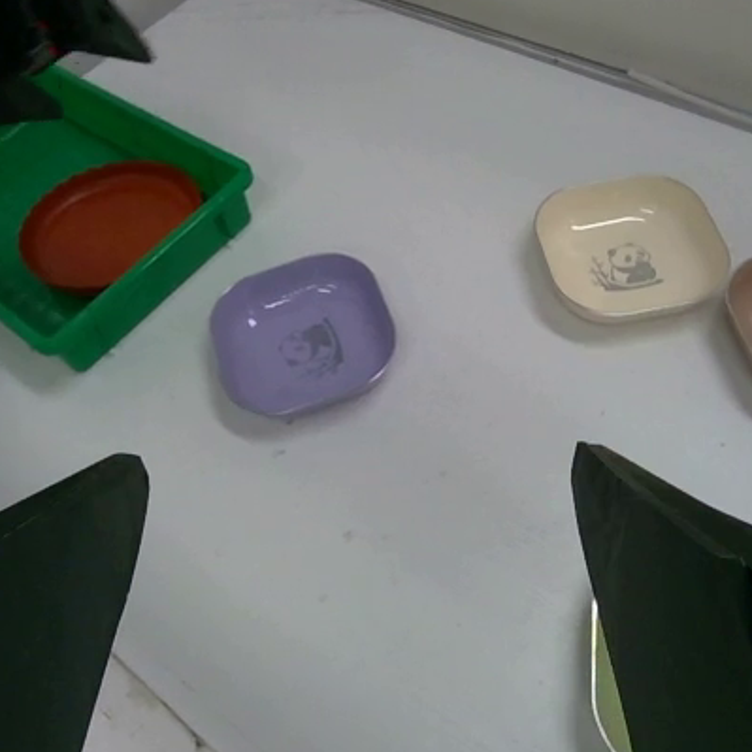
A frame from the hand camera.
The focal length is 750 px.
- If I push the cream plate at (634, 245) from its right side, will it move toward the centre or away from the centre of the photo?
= toward the centre
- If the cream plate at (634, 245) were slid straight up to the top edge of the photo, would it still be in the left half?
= no
